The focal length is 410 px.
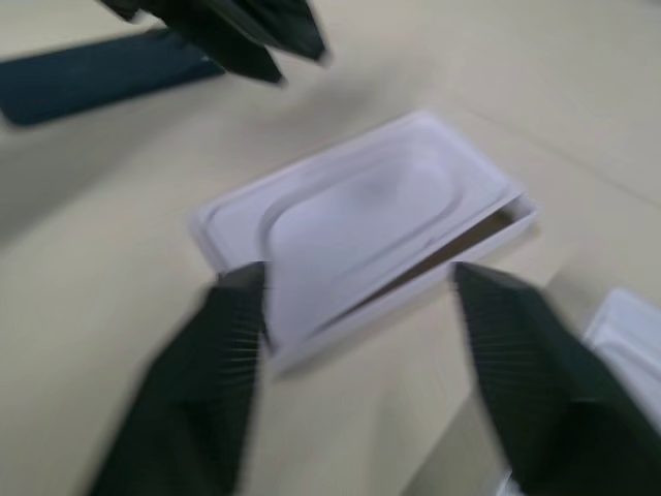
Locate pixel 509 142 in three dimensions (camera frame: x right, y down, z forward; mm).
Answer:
(134, -77, 295)

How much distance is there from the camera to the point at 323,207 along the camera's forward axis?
245mm

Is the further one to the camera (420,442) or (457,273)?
(420,442)

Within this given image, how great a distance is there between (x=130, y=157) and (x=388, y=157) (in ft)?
0.555

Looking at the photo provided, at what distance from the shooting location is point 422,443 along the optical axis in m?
0.165

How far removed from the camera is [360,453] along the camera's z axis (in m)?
0.160

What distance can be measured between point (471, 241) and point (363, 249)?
63 millimetres

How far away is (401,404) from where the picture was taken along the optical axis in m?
0.174

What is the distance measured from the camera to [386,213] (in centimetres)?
24.4

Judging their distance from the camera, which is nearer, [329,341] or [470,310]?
[470,310]

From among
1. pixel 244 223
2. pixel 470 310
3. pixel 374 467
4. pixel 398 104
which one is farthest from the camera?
pixel 398 104

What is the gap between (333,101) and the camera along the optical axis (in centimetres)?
31.2

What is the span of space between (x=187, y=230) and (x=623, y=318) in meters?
0.232

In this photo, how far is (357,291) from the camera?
0.208 meters

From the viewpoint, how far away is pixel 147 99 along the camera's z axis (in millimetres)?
299

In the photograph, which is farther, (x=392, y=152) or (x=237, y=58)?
(x=392, y=152)

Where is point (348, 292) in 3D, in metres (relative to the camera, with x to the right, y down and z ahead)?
(0.012, 0.023, 0.207)

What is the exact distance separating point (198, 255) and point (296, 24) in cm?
12.3

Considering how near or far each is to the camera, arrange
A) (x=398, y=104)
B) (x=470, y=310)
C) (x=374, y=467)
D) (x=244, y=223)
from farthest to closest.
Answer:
(x=398, y=104) > (x=244, y=223) > (x=374, y=467) > (x=470, y=310)

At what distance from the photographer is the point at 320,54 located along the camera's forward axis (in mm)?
165

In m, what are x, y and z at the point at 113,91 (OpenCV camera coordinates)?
(-0.148, -0.109, 0.282)

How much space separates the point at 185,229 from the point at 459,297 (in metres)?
0.170

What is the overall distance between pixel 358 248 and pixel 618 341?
134 millimetres
